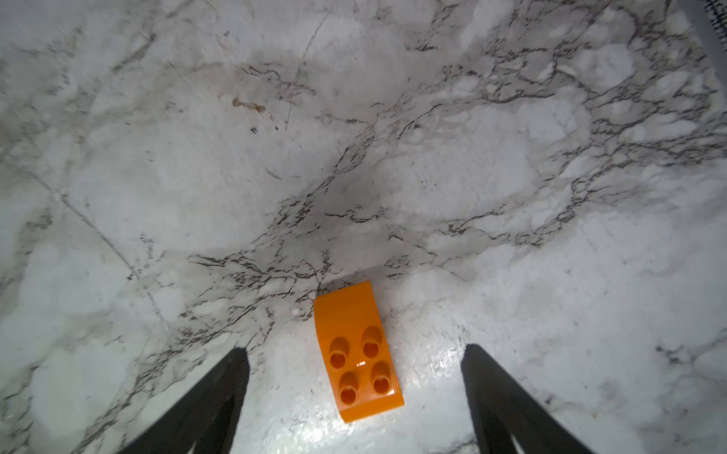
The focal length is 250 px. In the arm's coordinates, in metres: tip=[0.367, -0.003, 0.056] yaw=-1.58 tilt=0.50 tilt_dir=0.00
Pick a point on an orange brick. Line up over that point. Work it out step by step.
Orange brick: at (356, 353)
Spot straight below the gripper: (356, 336)
Error right in the picture ≈ 0.000 m
Error up in the picture ≈ -0.007 m
Picture right, in the arm's axes = (cos(yaw), sin(yaw)) = (cos(-1.58), sin(-1.58)) = (-0.009, -1.000)
Picture up, in the arm's axes = (-sin(yaw), cos(yaw)) = (1.000, -0.009)
Move = error right × picture right + error up × picture up = 0.000 × (-0.009, -1.000) + (-0.007) × (1.000, -0.009) = (-0.007, 0.000) m
New position = tip + move = (0.367, -0.003) + (-0.007, 0.000) = (0.360, -0.003) m
Distance to move = √((-0.007)² + 0.000²) = 0.007 m
Lined up to begin with (within 0.02 m)? 0.007 < 0.02, so yes
